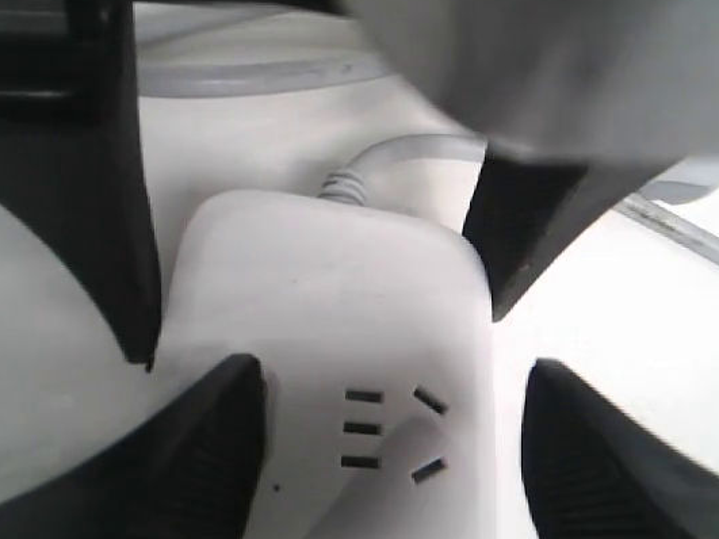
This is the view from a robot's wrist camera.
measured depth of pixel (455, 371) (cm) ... 14.6
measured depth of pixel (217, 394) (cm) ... 10.0
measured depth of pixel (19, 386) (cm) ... 14.8
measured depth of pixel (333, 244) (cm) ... 14.9
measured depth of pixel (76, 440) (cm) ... 14.7
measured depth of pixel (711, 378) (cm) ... 20.0
